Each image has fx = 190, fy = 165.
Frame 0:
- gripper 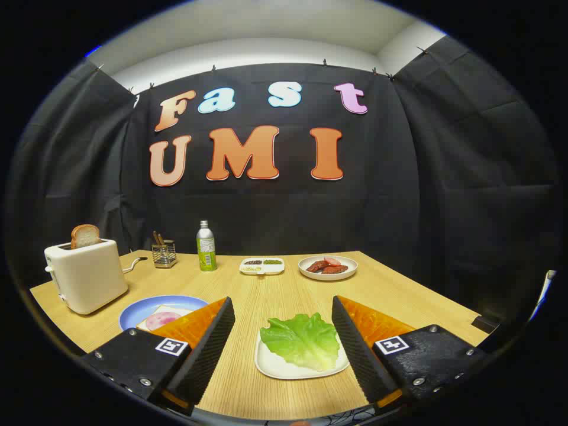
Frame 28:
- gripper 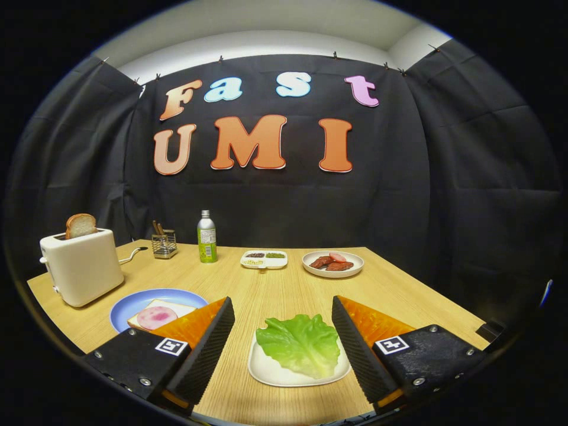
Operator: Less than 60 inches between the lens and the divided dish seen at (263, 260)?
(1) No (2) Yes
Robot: 2
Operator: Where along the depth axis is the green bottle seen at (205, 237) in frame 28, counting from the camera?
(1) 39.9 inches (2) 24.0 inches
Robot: 2
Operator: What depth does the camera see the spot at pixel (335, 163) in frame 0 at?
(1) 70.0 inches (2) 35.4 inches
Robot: 2
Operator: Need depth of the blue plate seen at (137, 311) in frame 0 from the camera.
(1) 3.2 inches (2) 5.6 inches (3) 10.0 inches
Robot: 3
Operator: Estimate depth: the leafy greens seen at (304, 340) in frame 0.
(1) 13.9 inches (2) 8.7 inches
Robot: 2
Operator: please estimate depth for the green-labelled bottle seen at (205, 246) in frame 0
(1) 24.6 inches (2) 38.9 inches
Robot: 1
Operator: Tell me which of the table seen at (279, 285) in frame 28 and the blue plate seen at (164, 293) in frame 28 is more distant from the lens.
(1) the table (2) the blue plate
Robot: 1
